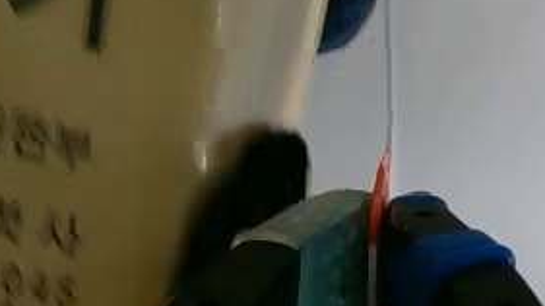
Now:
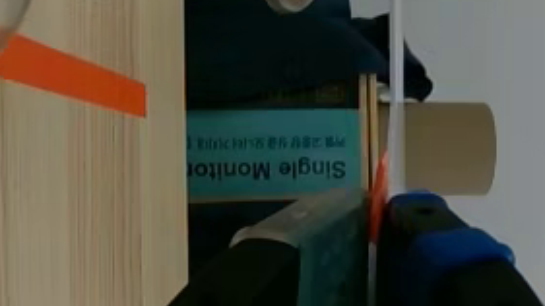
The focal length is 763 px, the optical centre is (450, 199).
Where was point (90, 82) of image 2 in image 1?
out of view
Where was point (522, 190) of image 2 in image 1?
out of view
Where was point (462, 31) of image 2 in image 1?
out of view
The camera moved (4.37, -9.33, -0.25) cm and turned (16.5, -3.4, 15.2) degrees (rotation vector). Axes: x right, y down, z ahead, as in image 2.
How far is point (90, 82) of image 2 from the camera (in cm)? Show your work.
Match in image 1: out of view, so can't triangulate
Estimated depth: about 36.8 cm
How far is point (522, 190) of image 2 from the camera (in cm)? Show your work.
Match in image 1: out of view, so can't triangulate
Estimated depth: about 129.0 cm
